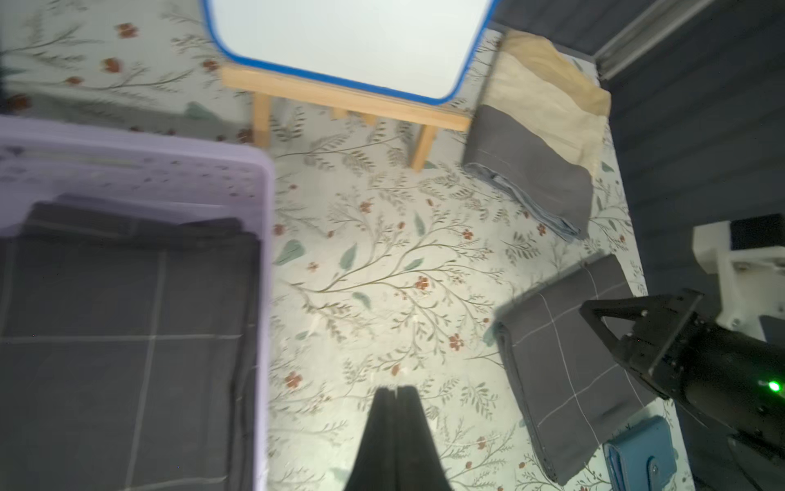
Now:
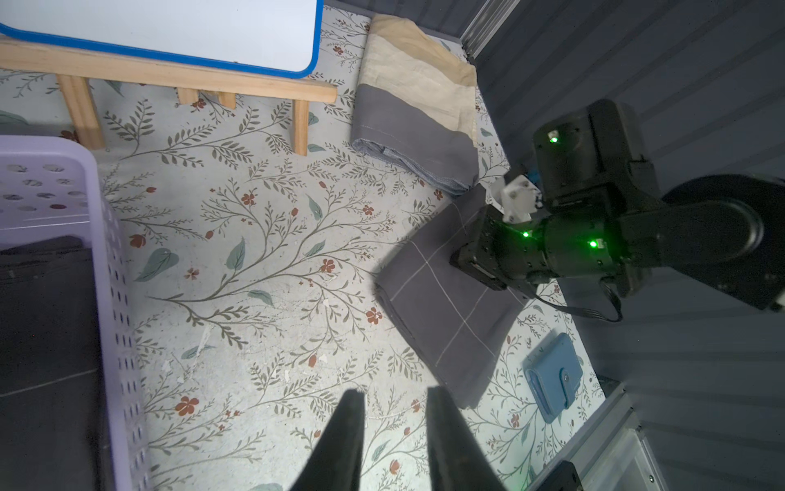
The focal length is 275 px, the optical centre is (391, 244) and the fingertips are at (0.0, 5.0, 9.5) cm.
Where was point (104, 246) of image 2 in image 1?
[271, 243]
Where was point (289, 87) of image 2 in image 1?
[428, 114]
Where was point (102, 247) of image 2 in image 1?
[269, 240]
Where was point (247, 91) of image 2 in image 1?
[391, 115]
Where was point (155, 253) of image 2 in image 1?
[288, 243]
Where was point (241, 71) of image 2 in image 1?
[390, 97]
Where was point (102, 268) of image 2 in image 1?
[268, 262]
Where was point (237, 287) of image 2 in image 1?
[345, 286]
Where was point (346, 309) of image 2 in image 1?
[432, 329]
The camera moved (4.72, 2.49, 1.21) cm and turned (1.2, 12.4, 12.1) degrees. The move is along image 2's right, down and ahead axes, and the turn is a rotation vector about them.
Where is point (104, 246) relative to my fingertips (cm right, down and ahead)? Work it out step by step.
Same point in image 1: (271, 243)
Lens distortion: small
Without the rotation = (271, 243) rotated by (-1.2, -12.4, -12.1) degrees = (195, 284)
Parallax in x = 195 - 104 = 91 px
Pixels from centre = 195 - 391 = -196 px
Depth = (focal length * move right - pixels from centre * move ahead) / parallax = (275 * 4.72 - (-196) * 1.21) / 91 = (1298 - (-237.16)) / 91 = 1535.16 / 91 = 16.9 cm
Right of the camera = (x - centre x) * depth / focal length = (104 - 391) * 16.9 / 275 = -17.6 cm
Down from the camera = (y - centre y) * depth / focal length = (246 - 244) * 16.9 / 275 = 0.1 cm
From the fingertips = (right, down, depth) - fingertips = (-17.6, 0.1, 16.9) - (0.0, 5.0, 9.5) = (-17.6, -4.9, 7.4) cm
Between the fingers? no
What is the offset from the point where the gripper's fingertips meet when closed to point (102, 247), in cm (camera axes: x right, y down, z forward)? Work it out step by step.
Same point in image 1: (269, 240)
Lens distortion: small
Without the rotation = (269, 240) rotated by (-1.2, -12.4, -12.1) degrees = (192, 282)
Parallax in x = 192 - 102 = 90 px
Pixels from centre = 192 - 391 = -199 px
Depth = (focal length * move right - pixels from centre * move ahead) / parallax = (275 * 4.72 - (-199) * 1.21) / 90 = (1298 - (-240.79)) / 90 = 1538.79 / 90 = 17.1 cm
Right of the camera: about -18.1 cm
Down from the camera: about 0.1 cm
From the fingertips = (right, down, depth) - fingertips = (-18.1, 0.1, 17.1) - (0.0, 5.0, 9.5) = (-18.1, -4.9, 7.6) cm
Between the fingers? no
